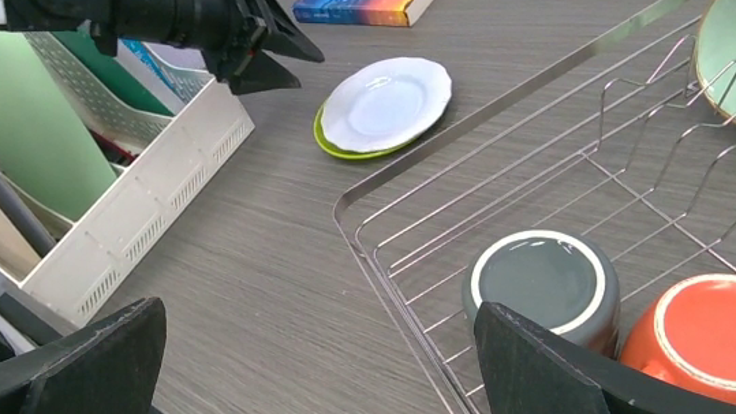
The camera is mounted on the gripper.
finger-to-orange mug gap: 19 cm
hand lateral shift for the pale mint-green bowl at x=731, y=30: 30 cm right
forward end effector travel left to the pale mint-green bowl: 30 cm
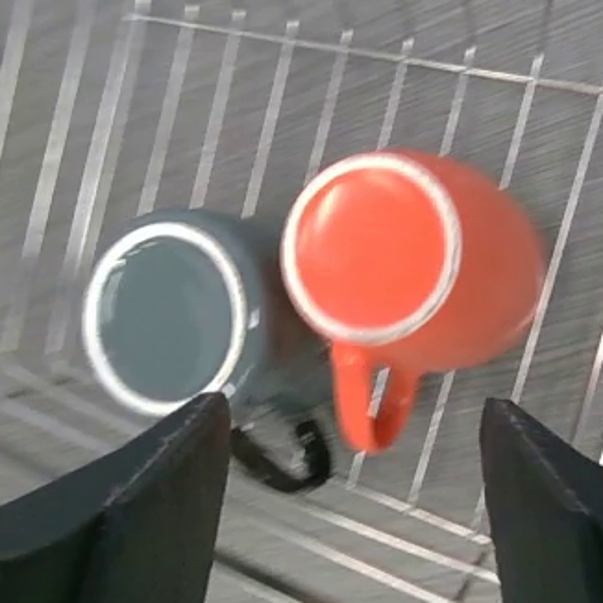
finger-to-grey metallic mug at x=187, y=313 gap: 13 cm
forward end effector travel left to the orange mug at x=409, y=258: 7 cm
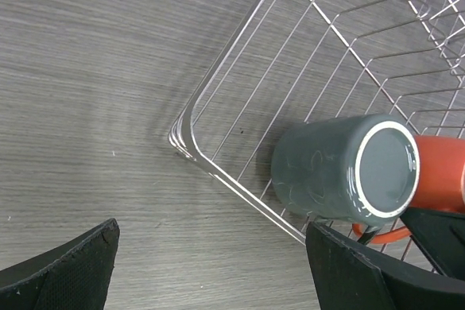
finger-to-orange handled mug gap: 21 cm
